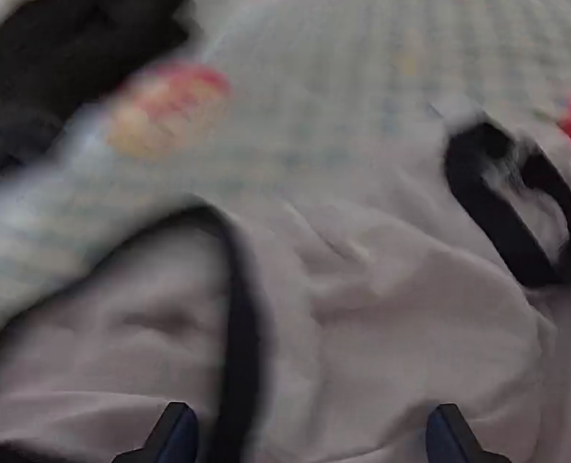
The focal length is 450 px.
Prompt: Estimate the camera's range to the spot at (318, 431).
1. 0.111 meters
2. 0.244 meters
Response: 1

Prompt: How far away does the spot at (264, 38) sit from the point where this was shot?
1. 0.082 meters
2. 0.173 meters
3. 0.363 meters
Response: 3

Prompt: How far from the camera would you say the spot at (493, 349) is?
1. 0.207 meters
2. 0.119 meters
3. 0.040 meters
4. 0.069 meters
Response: 2

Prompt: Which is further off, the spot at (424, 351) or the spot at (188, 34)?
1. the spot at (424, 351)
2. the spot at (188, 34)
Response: 2

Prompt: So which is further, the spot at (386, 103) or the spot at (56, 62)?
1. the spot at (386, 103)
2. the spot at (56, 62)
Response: 2

